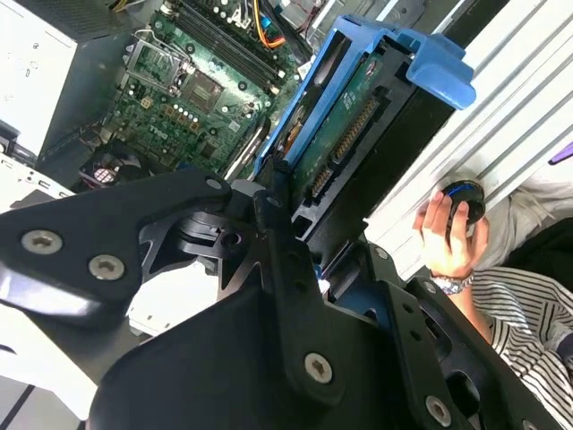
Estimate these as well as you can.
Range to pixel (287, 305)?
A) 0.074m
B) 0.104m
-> A)
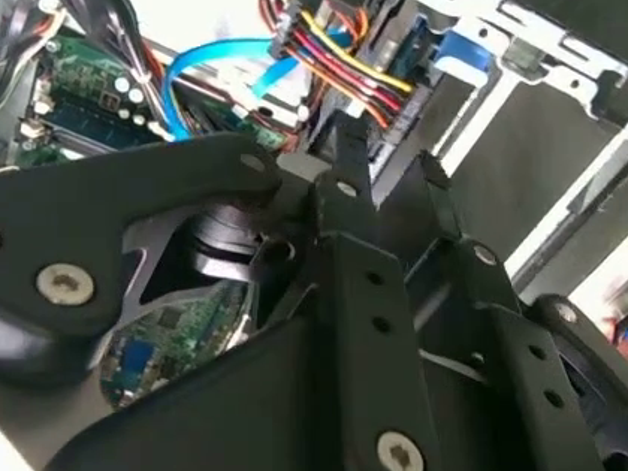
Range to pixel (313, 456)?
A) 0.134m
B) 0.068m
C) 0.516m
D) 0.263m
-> B)
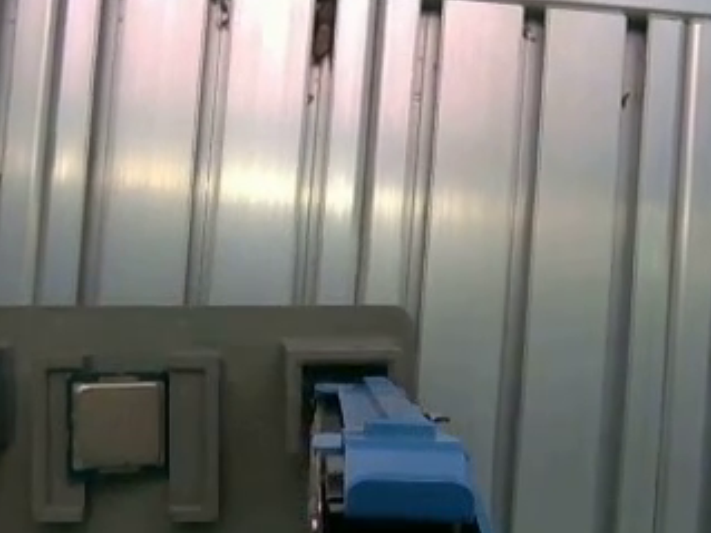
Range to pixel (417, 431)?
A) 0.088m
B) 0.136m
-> B)
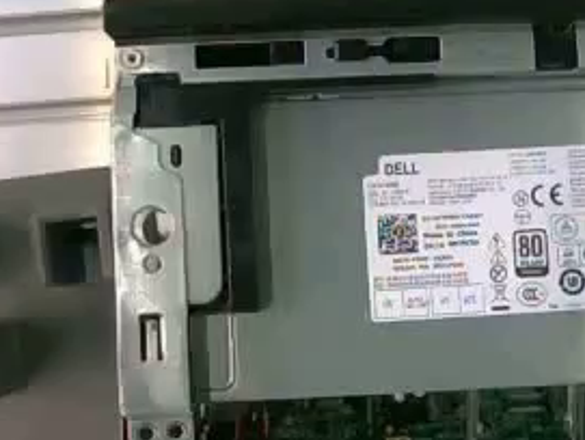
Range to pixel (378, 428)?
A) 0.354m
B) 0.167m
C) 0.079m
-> A)
